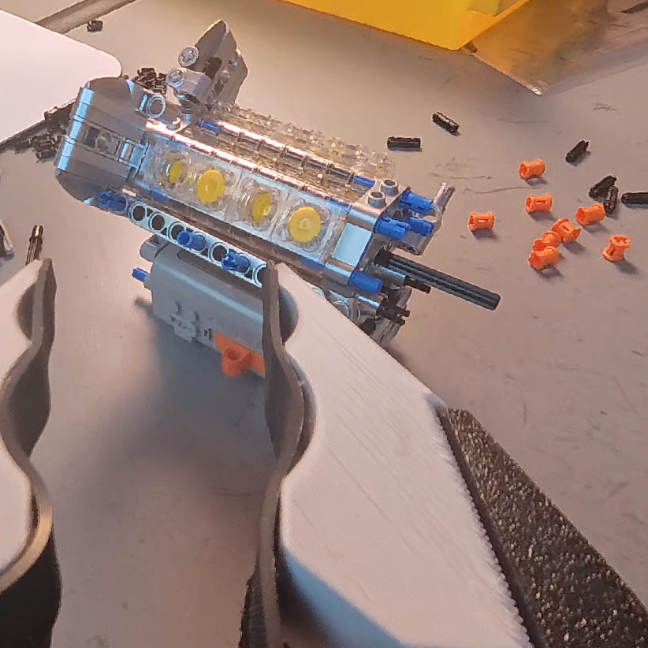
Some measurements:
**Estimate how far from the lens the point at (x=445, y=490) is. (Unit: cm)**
It's roughly 8.6 cm from the lens.

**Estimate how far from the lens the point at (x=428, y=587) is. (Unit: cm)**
It's roughly 7.3 cm from the lens.

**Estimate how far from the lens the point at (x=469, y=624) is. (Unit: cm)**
It's roughly 7.0 cm from the lens.

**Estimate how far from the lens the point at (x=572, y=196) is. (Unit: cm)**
It's roughly 31.8 cm from the lens.

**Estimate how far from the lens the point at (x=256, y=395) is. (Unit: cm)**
It's roughly 22.0 cm from the lens.

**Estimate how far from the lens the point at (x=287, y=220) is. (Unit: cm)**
It's roughly 18.3 cm from the lens.

